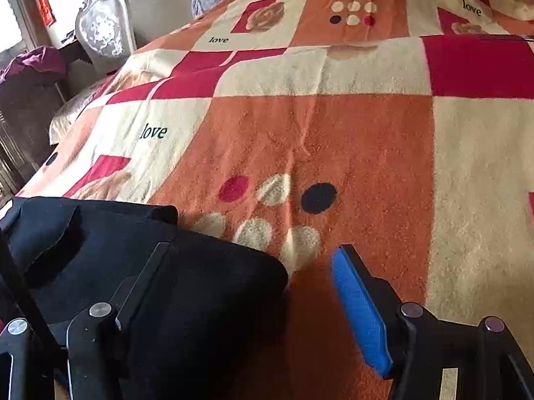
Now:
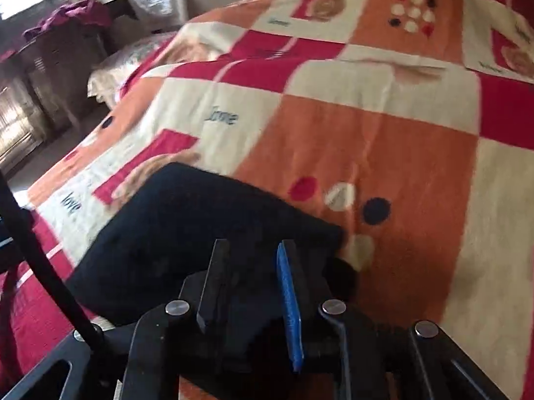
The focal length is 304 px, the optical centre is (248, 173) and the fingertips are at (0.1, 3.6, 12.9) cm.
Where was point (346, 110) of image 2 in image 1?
[278, 99]
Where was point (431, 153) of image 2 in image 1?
[379, 124]
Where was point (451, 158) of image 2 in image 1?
[404, 125]
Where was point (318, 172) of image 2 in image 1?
[249, 168]
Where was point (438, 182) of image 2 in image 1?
[393, 153]
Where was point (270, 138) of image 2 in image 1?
[198, 143]
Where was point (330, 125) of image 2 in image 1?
[261, 119]
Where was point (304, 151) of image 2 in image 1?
[234, 150]
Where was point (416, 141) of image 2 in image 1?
[360, 114]
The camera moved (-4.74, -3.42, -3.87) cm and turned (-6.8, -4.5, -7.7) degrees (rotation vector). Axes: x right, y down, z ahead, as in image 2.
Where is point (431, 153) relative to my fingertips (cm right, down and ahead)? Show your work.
Same point in image 1: (379, 124)
Lens distortion: large, but it mostly cancels out here
With the camera's turn undone = (379, 124) rotated by (6.8, 4.5, 7.7) degrees = (420, 105)
Shift in y = 105 - 153 = -48 px
Pixels from centre = 105 - 173 = -68 px
Depth = (focal length * move down - pixels from centre * move ahead) / shift = (304 * (-3.42) - (-68) * (-3.87)) / (-48) = (-1039.68 - 263.16) / (-48) = -1302.84 / (-48) = 27.1 cm
Right of the camera ≈ 18.8 cm
Down from the camera ≈ -2.1 cm
From the fingertips = (right, down, depth) - fingertips = (18.8, -2.1, 27.1) - (0.1, 3.6, 12.9) = (18.7, -5.7, 14.2) cm
Between the fingers? no
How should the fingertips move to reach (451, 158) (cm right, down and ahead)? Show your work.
Same point in image 1: (404, 125)
Lens distortion: large, but it mostly cancels out here
With the camera's turn undone = (404, 125) rotated by (6.8, 4.5, 7.7) degrees = (448, 109)
Shift in y = 109 - 158 = -49 px
Pixels from centre = 109 - 173 = -64 px
Depth = (focal length * move down - pixels from centre * move ahead) / shift = (304 * (-3.42) - (-64) * (-3.87)) / (-49) = (-1039.68 - 247.68) / (-49) = -1287.36 / (-49) = 26.3 cm
Right of the camera ≈ 21.0 cm
Down from the camera ≈ -1.6 cm
From the fingertips = (right, down, depth) - fingertips = (21.0, -1.6, 26.3) - (0.1, 3.6, 12.9) = (20.9, -5.2, 13.4) cm
Between the fingers? no
